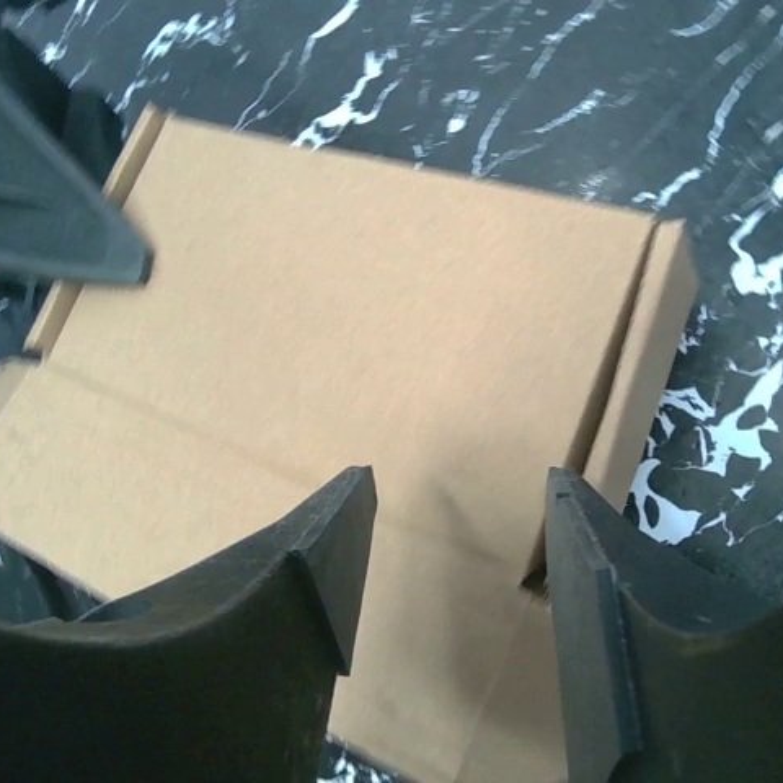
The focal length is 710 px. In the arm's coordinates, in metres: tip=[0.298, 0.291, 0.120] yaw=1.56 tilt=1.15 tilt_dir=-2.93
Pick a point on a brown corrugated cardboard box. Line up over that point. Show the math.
Brown corrugated cardboard box: pixel (397, 318)
Spot straight below the gripper: (487, 488)
Error right in the picture ≈ -0.024 m
Error up in the picture ≈ 0.045 m
Picture right, in the arm's axes = (cos(yaw), sin(yaw)) = (cos(1.56), sin(1.56)) = (0.011, 1.000)
Picture up, in the arm's axes = (-sin(yaw), cos(yaw)) = (-1.000, 0.011)
Move = error right × picture right + error up × picture up = -0.024 × (0.011, 1.000) + 0.045 × (-1.000, 0.011) = (-0.045, -0.024) m
New position = tip + move = (0.298, 0.291) + (-0.045, -0.024) = (0.253, 0.267) m
Length of the move = √((-0.045)² + (-0.024)²) = 0.051 m
Already lined up (within 0.02 m)? 0.051 ≥ 0.02, so no
